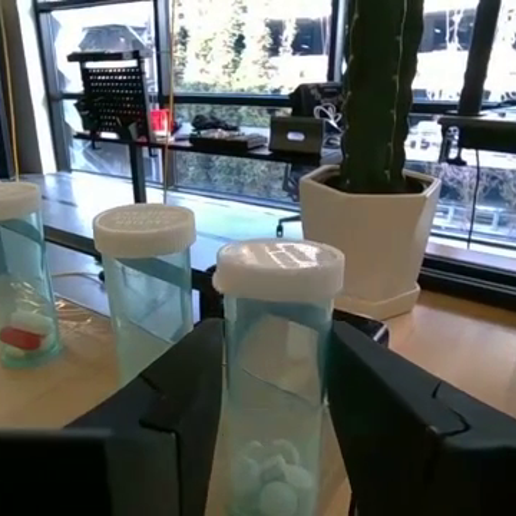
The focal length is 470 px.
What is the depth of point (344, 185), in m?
0.494
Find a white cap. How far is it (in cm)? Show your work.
Location: (283, 271)
Edges: (217, 270), (343, 270)
Size in pixels = 343 - 217 = 126 px
True size: about 2.4 cm
Depth = focal length * true size / size in pixels = 470 * 2.4 / 126 = 9.0 cm
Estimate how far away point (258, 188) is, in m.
3.550
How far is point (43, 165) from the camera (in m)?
4.418
